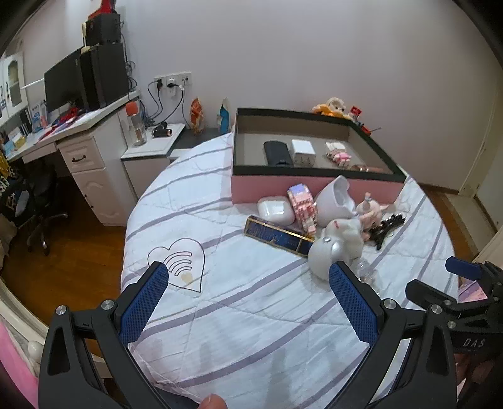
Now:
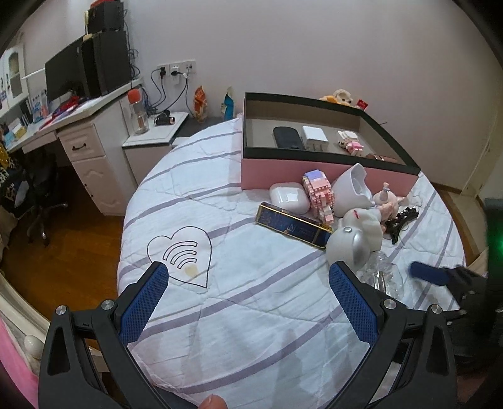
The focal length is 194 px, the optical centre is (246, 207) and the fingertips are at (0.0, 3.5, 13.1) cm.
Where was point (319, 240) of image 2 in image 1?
[303, 248]
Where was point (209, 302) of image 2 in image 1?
[202, 305]
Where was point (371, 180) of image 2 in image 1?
[354, 191]
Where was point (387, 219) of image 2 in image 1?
[371, 227]
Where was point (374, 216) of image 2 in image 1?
[354, 226]
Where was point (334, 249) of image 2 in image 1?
[314, 257]
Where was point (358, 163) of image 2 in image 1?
[341, 176]
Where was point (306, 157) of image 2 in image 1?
[291, 173]
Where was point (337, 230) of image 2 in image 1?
[318, 240]
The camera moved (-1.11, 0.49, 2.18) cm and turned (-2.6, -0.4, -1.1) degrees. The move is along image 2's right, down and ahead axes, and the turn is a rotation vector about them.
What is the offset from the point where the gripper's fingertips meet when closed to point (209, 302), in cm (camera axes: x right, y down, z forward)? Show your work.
Same point in image 1: (202, 305)
Lens distortion: too large to triangulate
Estimated depth ≈ 14.5 cm
Right of the camera ≈ -3.1 cm
Down from the camera ≈ 7.9 cm
Offset = (right, down, depth) - fingertips = (-3.1, 7.9, 14.5) - (0.0, 3.5, 13.1) = (-3.1, 4.4, 1.4) cm
Would the fingertips close on that exact spot? no
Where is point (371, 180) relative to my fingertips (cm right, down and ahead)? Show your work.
Same point in image 1: (354, 191)
Lens distortion: too large to triangulate
Estimated depth ≈ 22.8 cm
Right of the camera ≈ 17.3 cm
Down from the camera ≈ -3.7 cm
Offset = (right, down, depth) - fingertips = (17.3, -3.7, 22.8) - (0.0, 3.5, 13.1) = (17.3, -7.2, 9.7) cm
Would the fingertips close on that exact spot? no
